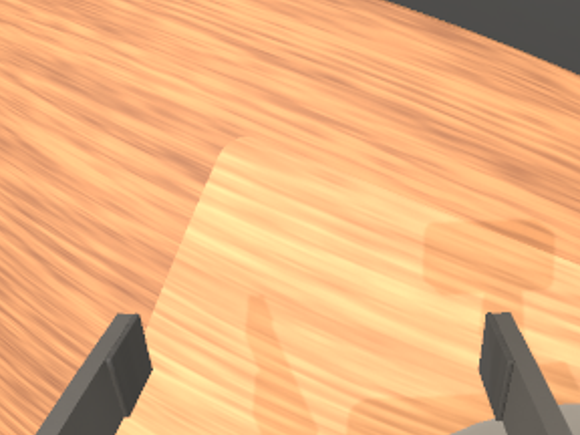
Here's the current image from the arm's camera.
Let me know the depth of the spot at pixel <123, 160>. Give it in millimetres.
Roughly 245 millimetres from the viewpoint.
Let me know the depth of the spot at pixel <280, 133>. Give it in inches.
About 9.1 inches.
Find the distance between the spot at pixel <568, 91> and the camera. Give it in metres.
Looks like 0.205 metres.
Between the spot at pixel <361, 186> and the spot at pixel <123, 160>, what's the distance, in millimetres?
About 116 millimetres, straight-line.
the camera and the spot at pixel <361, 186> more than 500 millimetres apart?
no
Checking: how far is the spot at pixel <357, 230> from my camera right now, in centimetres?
The spot at pixel <357, 230> sits about 21.9 centimetres away.
